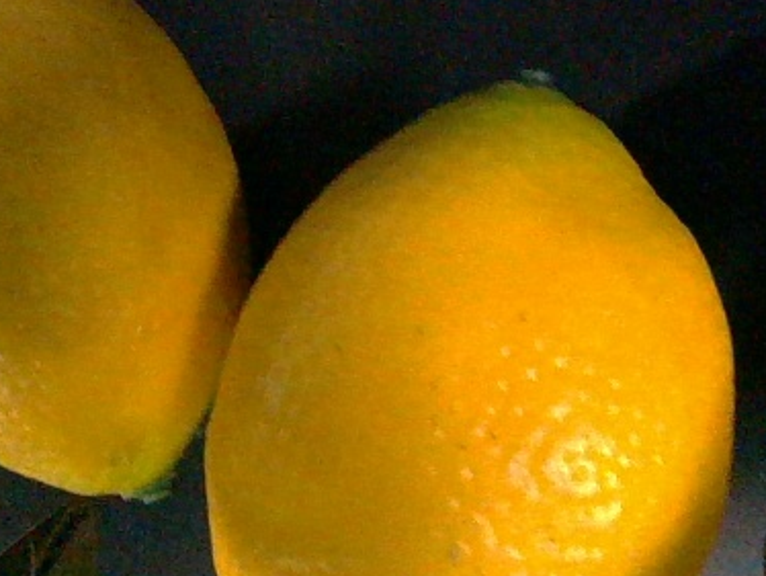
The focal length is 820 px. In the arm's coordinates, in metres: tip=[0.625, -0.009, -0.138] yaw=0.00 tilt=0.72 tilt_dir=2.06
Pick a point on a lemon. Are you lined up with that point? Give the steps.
Lemon: pixel (470, 425)
Spot straight below the gripper: (427, 535)
Gap right in the picture ≈ 0.010 m
Gap up in the picture ≈ 0.013 m
Picture right, in the arm's axes = (cos(yaw), sin(yaw)) = (cos(0.00), sin(0.00)) = (1.000, 0.000)
Picture up, in the arm's axes = (-sin(yaw), cos(yaw)) = (0.000, 1.000)
Move = gap right · picture right + gap up · picture up = 0.010 · (1.000, 0.000) + 0.013 · (0.000, 1.000) = (0.010, 0.013) m
New position = tip + move = (0.625, -0.009) + (0.010, 0.013) = (0.635, 0.004) m
Distance to move = √(0.010² + 0.013²) = 0.016 m
Lined up (within 0.02 m)? 0.016 < 0.02, so yes
